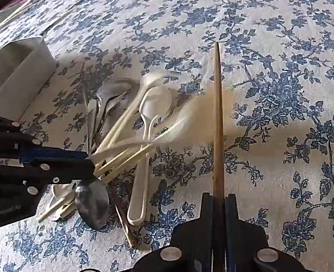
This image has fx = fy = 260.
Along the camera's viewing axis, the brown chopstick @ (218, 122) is 17 cm out.
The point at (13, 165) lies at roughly 27 cm from the camera.
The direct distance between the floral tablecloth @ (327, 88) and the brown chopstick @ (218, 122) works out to 16 cm.
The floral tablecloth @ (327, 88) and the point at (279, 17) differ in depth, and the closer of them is the floral tablecloth @ (327, 88).
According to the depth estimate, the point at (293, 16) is 34 cm from the camera.
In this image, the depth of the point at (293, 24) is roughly 33 cm.
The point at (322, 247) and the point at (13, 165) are 32 cm apart.
